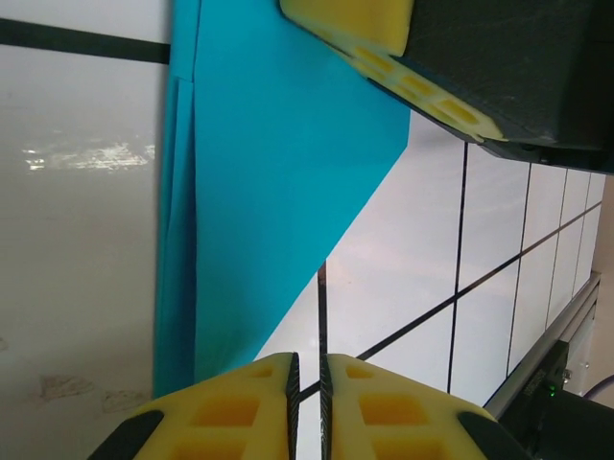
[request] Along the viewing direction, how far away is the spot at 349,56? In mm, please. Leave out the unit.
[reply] 101
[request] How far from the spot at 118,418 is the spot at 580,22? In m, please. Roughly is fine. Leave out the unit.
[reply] 0.12
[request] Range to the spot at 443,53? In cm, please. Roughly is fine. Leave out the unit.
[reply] 7
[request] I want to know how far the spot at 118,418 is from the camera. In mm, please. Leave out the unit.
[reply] 83
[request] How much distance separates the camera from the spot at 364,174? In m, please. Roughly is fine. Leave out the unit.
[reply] 0.13
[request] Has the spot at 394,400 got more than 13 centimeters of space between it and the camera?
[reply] nope
